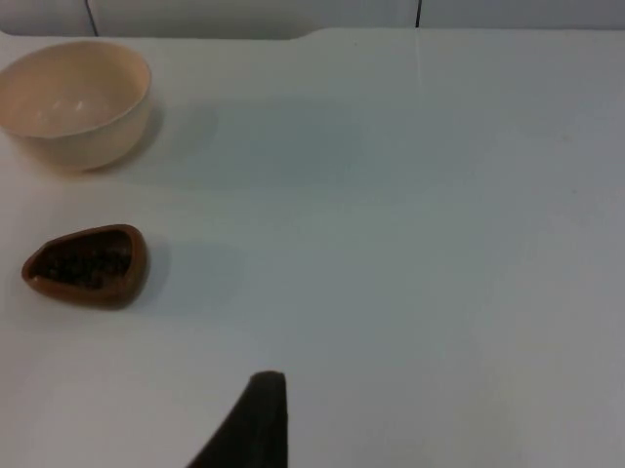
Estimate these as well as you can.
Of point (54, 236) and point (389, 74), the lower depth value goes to point (54, 236).
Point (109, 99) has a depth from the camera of 603 mm.
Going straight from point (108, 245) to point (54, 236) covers 64 mm.
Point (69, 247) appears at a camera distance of 478 mm.
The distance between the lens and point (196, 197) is 541 mm.
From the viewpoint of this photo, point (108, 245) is 483 mm away.
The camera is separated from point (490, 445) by 388 mm.
